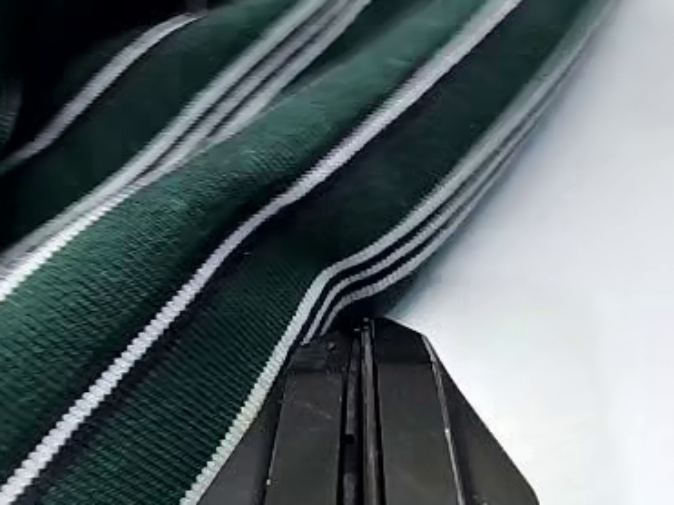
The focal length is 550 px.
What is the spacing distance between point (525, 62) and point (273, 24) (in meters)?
0.05

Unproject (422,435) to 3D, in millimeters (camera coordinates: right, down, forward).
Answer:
(10, 21, 62)

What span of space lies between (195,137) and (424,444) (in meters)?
0.07

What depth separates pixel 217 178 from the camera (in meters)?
0.08

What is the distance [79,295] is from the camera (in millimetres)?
71

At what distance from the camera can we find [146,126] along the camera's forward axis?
0.353ft

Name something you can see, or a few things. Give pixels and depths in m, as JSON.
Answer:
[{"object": "striped hem", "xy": [135, 395], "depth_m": 0.072}]

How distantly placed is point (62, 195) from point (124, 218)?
0.111ft

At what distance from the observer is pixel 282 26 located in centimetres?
11.8

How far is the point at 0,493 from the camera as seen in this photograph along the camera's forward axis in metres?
0.06

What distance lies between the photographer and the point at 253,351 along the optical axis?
8.2cm

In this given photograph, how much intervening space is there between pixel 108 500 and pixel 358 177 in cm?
6.1

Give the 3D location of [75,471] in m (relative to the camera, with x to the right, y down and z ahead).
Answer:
(-0.033, 0.028, 0.066)

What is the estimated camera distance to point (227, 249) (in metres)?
0.08

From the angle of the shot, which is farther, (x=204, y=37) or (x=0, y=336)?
(x=204, y=37)

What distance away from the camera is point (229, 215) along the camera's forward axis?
82 millimetres

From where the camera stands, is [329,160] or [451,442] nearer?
[451,442]
